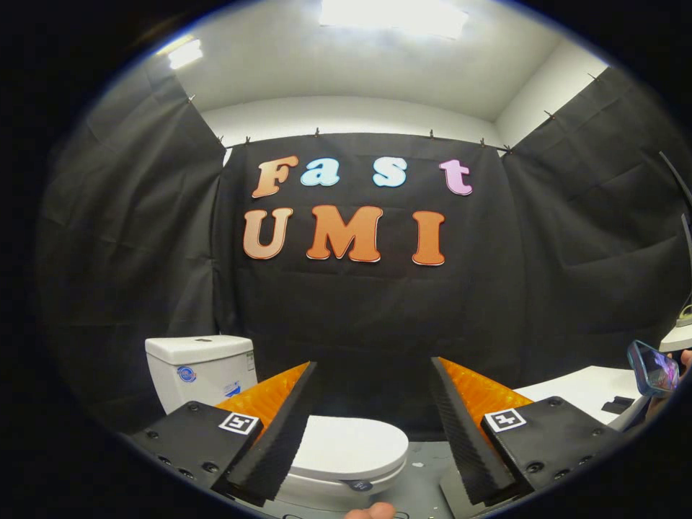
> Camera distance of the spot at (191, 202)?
1244 millimetres
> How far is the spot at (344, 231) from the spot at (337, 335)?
623 millimetres
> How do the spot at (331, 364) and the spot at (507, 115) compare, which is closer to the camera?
the spot at (331, 364)
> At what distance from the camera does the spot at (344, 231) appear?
1258 millimetres
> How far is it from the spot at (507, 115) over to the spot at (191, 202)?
3186 millimetres
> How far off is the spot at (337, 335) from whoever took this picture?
1143 millimetres
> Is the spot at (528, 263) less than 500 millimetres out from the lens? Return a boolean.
false
